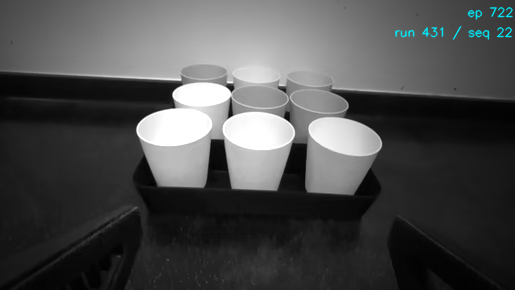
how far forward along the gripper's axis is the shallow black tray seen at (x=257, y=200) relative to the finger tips 14.9 cm
